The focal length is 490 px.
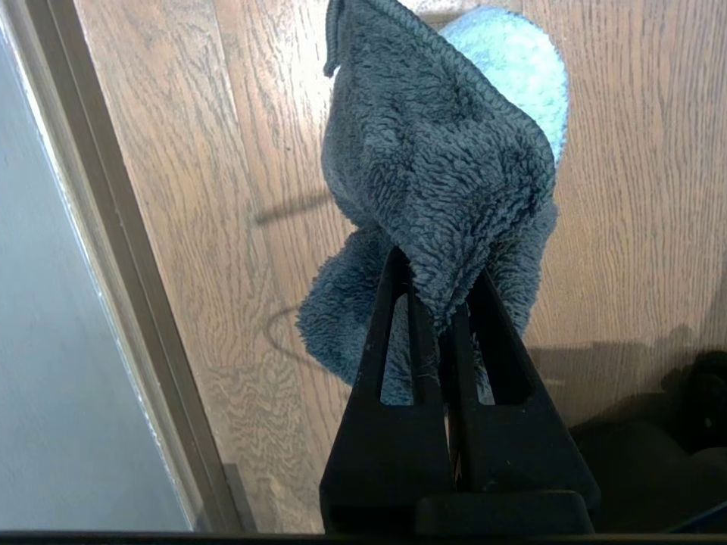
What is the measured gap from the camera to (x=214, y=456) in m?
0.624

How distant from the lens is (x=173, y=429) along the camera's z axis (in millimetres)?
548

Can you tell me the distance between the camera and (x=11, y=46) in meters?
0.393

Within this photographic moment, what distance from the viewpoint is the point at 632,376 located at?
0.552m

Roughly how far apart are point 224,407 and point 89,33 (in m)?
0.410

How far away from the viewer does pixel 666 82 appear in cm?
43.0

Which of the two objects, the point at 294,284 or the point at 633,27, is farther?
the point at 294,284

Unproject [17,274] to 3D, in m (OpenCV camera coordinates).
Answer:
(-0.262, 0.002, 0.390)

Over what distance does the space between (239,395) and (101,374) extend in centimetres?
17.0

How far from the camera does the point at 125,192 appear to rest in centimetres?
49.5

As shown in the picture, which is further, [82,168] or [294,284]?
[294,284]

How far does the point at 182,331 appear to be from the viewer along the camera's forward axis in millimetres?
568

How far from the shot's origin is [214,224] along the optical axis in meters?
0.514

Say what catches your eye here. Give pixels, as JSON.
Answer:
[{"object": "fuzzy grey cloth", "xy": [435, 151]}]

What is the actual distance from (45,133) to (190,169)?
11.9 cm

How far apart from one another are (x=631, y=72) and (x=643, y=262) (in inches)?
7.43

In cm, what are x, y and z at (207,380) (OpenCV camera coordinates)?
(-18.2, 12.7, 59.2)
